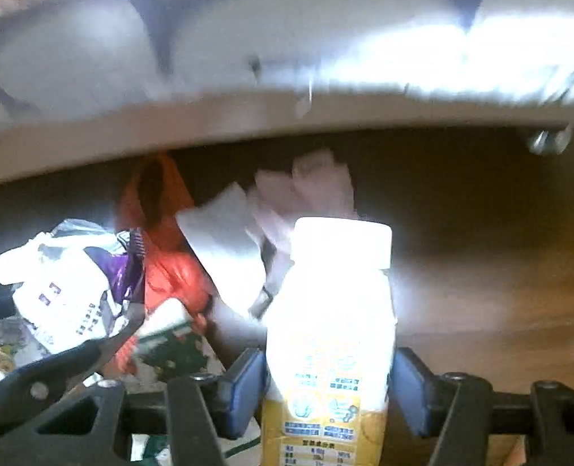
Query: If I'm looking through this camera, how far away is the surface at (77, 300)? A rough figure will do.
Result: about 17 cm
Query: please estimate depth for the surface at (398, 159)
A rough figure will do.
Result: about 44 cm
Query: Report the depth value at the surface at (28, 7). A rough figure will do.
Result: about 13 cm
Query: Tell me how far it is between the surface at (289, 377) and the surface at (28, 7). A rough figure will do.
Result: about 18 cm
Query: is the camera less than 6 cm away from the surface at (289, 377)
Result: no
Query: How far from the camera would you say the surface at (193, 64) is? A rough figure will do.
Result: about 18 cm
